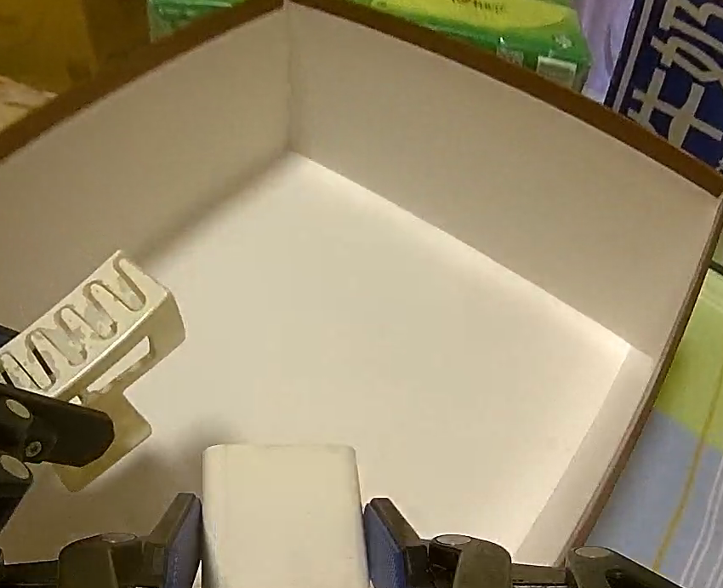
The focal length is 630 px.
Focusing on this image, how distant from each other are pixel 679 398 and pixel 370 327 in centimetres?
17.1

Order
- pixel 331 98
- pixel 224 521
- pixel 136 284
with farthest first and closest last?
1. pixel 331 98
2. pixel 136 284
3. pixel 224 521

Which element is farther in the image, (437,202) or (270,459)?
(437,202)

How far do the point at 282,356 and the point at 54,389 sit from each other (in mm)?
149

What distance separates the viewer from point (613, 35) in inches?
48.84

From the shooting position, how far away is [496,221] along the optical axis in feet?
1.106

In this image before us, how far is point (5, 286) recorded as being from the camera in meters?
0.258

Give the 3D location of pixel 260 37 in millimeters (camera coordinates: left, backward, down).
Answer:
(51, -323, -140)

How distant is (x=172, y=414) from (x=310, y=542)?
16.6 cm

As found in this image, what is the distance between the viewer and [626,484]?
274mm

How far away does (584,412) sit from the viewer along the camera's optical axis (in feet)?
0.974

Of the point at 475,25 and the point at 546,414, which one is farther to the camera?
the point at 475,25

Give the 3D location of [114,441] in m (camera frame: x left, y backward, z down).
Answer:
(0.075, -0.181, 0.045)

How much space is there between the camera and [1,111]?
0.912m

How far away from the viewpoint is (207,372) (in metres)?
0.293

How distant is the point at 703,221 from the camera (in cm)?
25.4

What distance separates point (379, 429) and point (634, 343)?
0.490 feet

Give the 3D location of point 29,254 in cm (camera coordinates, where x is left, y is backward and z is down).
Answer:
(15.0, -26.3, -2.1)

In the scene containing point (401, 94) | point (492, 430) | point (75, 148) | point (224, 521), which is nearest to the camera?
point (224, 521)

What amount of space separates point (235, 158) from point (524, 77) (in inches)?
6.83

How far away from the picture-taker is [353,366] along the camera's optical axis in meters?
0.302

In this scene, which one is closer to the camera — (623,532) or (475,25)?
(623,532)

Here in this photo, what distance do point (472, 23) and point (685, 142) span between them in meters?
0.141
